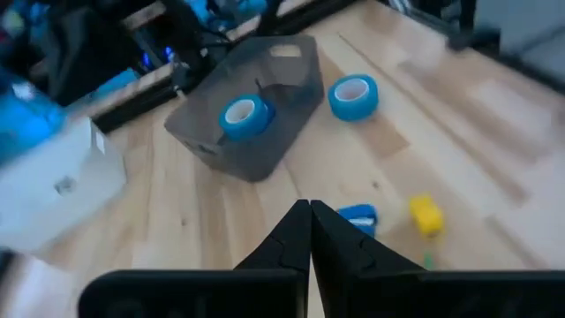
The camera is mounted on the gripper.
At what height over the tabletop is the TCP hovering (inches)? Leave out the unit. 6
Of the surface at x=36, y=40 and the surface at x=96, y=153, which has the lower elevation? surface at x=96, y=153
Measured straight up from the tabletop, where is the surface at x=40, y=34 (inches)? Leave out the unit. 9
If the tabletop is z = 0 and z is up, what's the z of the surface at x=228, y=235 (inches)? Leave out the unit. 0
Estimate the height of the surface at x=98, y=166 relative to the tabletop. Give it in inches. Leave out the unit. 2
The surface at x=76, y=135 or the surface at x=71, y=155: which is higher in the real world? surface at x=76, y=135
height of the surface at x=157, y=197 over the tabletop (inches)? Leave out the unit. 0
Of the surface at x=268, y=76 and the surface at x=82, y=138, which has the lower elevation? surface at x=268, y=76
